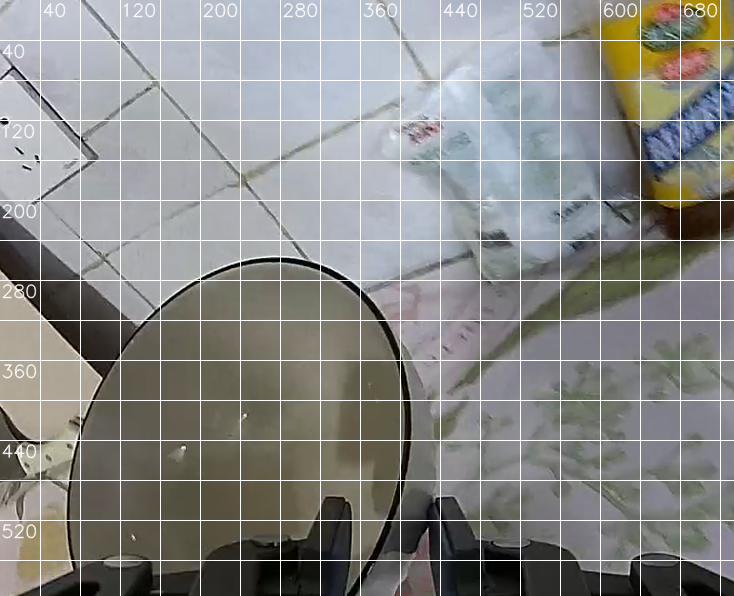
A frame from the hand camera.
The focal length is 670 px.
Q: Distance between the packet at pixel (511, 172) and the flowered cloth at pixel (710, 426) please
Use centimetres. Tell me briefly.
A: Around 18.8 cm.
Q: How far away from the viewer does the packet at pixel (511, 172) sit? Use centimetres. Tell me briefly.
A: 39.8 cm or so.
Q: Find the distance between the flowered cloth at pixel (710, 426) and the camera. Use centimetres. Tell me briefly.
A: The camera is 30.9 cm from the flowered cloth at pixel (710, 426).
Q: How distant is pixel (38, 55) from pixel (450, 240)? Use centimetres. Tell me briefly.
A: I get 32.3 cm.
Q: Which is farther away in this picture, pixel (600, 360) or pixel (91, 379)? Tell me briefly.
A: Pixel (91, 379) is deeper.
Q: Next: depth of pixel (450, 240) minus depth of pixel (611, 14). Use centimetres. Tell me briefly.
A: About 18.7 cm further away.
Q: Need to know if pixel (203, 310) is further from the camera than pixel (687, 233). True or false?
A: false
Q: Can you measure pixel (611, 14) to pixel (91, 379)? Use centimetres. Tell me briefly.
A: Around 49.0 cm.
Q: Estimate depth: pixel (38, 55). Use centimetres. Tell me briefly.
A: 39.7 cm from the camera.
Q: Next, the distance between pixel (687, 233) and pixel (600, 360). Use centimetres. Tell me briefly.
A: I get 10.2 cm.
